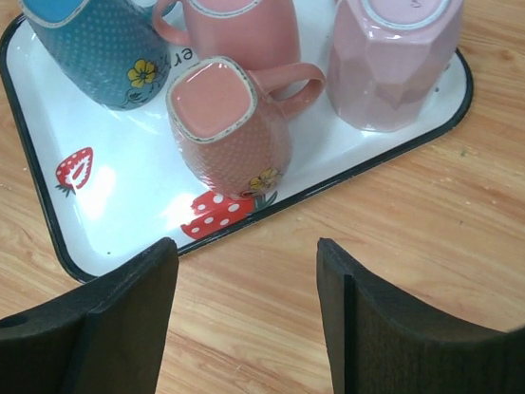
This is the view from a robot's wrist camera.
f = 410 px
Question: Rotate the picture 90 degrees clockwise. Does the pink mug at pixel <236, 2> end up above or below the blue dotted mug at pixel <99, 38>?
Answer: below

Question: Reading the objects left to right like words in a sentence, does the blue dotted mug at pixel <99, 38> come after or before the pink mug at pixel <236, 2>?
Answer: before

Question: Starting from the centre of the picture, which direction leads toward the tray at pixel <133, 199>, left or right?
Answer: left

